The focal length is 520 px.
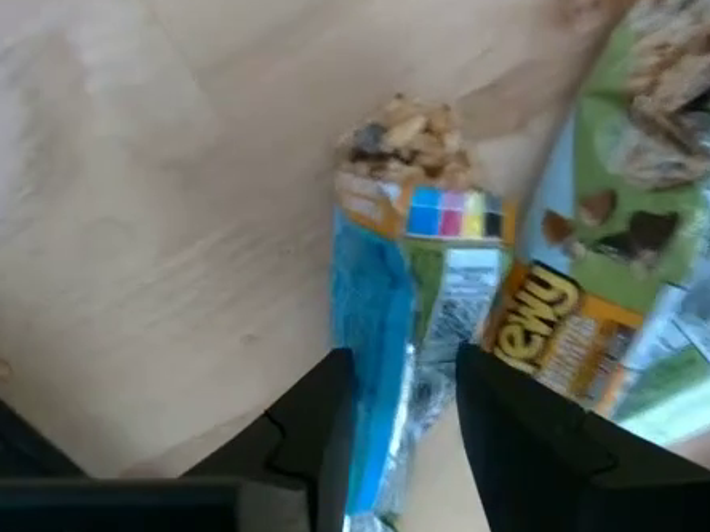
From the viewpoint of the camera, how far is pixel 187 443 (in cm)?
14.4

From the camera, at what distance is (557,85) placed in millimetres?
108

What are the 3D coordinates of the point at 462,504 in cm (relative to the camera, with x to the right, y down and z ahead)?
(3.8, 8.4, 18.2)

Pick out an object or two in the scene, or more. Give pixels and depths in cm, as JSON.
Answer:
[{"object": "green-and-orange wrapper", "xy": [637, 221], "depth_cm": 10.6}]

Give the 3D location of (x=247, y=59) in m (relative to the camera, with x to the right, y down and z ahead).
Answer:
(-0.021, -0.040, 0.100)

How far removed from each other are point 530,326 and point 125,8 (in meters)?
0.106

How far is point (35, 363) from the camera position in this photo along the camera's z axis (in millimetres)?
127

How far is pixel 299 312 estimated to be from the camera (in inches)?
5.03

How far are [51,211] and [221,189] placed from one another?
37mm

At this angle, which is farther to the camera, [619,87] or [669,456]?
[619,87]

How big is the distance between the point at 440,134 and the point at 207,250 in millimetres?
58

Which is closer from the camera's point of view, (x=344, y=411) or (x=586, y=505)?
(x=586, y=505)

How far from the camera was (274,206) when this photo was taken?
114 millimetres

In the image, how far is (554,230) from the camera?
4.50 inches

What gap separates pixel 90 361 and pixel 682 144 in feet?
0.462

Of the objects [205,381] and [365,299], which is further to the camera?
[205,381]

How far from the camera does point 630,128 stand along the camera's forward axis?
103 millimetres

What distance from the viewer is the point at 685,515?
43 millimetres
